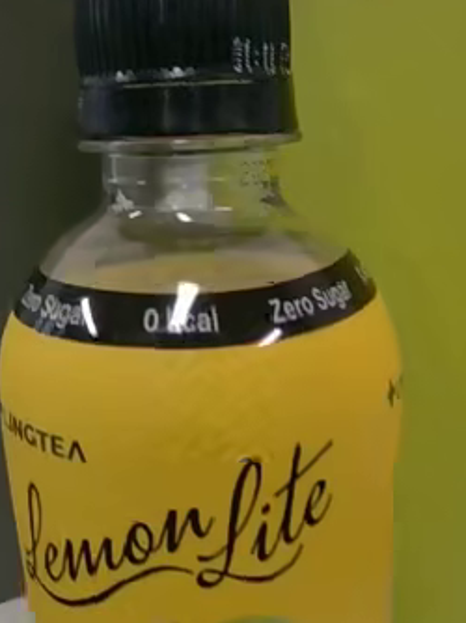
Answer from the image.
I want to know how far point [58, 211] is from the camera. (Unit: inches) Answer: 10.1
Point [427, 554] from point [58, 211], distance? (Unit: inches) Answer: 6.4
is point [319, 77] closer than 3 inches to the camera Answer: Nope
